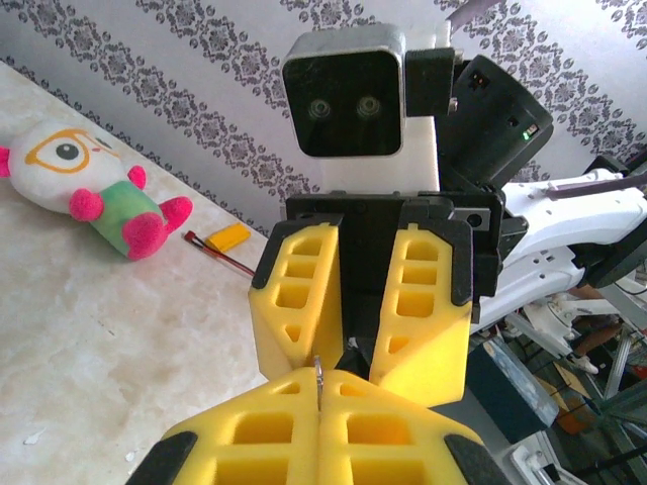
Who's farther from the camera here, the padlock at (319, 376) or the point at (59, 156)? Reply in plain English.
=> The point at (59, 156), by depth.
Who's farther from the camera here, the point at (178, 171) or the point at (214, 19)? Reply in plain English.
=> The point at (178, 171), by depth.
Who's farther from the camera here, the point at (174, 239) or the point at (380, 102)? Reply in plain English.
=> The point at (174, 239), by depth.
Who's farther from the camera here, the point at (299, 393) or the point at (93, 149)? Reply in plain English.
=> The point at (93, 149), by depth.
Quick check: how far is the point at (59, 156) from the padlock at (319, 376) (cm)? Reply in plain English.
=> Roughly 44.3 centimetres in a straight line.
